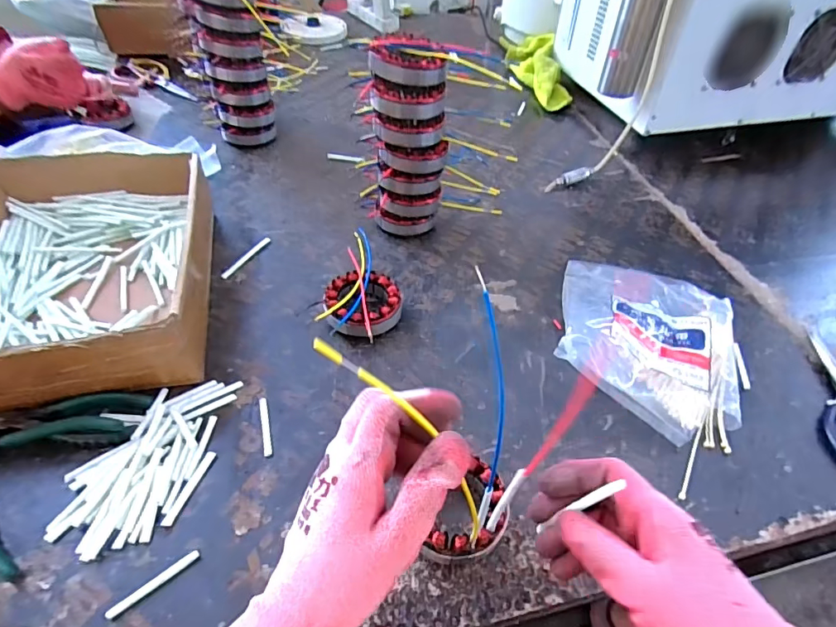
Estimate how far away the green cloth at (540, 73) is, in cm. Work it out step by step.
Edge pixels: (528, 36), (551, 113)
Actual size ≈ 17.9 cm
Size in the image = √((551 - 528)² + (113 - 36)²) = 80 px
Focal length ≈ 470 px
Depth = focal length × actual size / size in the image = 470 × 17.9 / 80 = 105.2 cm
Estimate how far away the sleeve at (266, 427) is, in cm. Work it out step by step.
Edge pixels: (262, 397), (268, 457)
Actual size ≈ 5.7 cm
Size in the image = √((268 - 262)² + (457 - 397)²) = 60 px
Depth = focal length × actual size / size in the image = 470 × 5.7 / 60 = 44.6 cm
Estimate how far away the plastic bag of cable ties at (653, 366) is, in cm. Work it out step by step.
Edge pixels: (569, 261), (731, 452)
Actual size ≈ 27.4 cm
Size in the image = √((731 - 569)² + (452 - 261)²) = 250 px
Depth = focal length × actual size / size in the image = 470 × 27.4 / 250 = 51.5 cm
